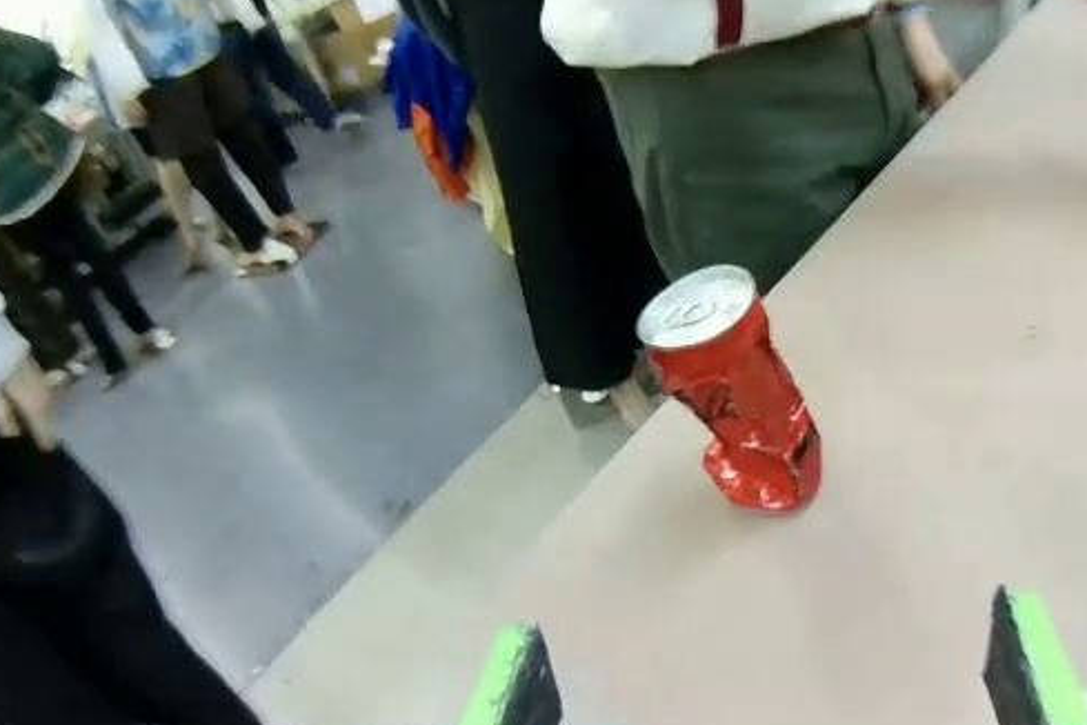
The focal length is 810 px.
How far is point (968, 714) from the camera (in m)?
0.292
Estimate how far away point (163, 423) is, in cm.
231.1
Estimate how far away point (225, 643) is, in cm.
155.9
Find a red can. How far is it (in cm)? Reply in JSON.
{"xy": [703, 330], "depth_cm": 32.0}
